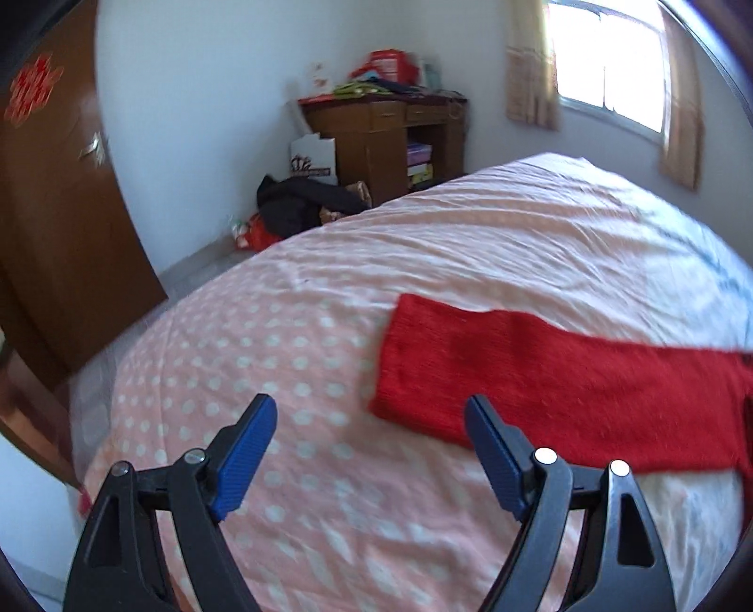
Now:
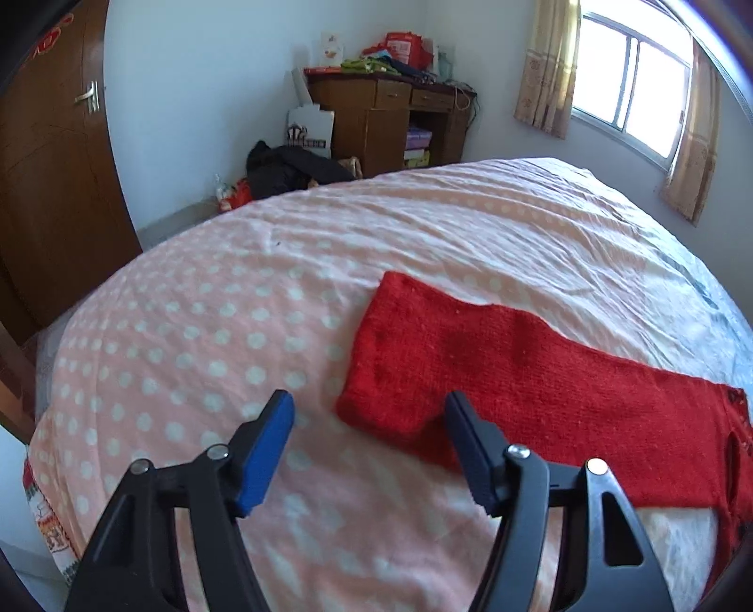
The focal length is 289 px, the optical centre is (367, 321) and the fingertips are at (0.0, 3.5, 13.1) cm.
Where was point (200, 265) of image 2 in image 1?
[241, 305]
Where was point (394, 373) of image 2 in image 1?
[414, 375]
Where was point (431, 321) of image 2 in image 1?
[441, 330]
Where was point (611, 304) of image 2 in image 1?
[610, 292]
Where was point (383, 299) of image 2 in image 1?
[399, 317]
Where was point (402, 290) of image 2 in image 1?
[414, 308]
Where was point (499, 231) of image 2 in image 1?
[497, 242]
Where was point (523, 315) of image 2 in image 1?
[520, 316]
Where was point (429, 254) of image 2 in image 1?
[435, 274]
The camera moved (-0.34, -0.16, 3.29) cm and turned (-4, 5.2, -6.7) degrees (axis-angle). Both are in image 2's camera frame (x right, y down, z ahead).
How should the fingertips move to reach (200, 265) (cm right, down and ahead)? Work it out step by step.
Match in image 1: (241, 305)
Lens distortion: too large to triangulate
Depth by eye ≈ 17.7 cm
Right of the camera ≈ -11.8 cm
Down from the camera ≈ -3.9 cm
From the fingertips = (right, down, depth) - fingertips = (-11.8, -3.9, 17.7) - (0.0, 3.5, 13.1) = (-11.8, -7.4, 4.6) cm
Between the fingers? no
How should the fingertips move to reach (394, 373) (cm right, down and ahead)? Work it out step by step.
Match in image 1: (414, 375)
Lens distortion: too large to triangulate
Depth by eye ≈ 11.8 cm
Right of the camera = (x - centre x) × depth / focal length = (394 - 367) × 11.8 / 289 = 1.1 cm
Down from the camera = (y - centre y) × depth / focal length = (373 - 321) × 11.8 / 289 = 2.1 cm
From the fingertips = (right, down, depth) - fingertips = (1.1, 2.1, 11.8) - (0.0, 3.5, 13.1) = (1.1, -1.4, -1.3) cm
Between the fingers? maybe
